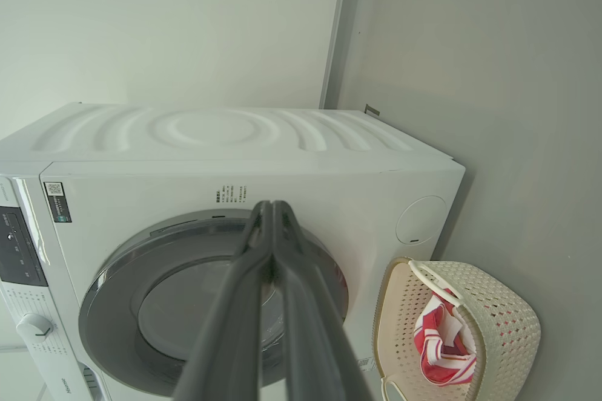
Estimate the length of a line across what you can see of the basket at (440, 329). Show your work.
Actual size ≈ 24.7 cm
Edges: (375, 329), (539, 329)
Apparent size = 539 - 375 = 164 px
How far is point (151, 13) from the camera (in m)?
0.776
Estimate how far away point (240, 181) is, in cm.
42.8
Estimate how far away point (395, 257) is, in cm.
52.1
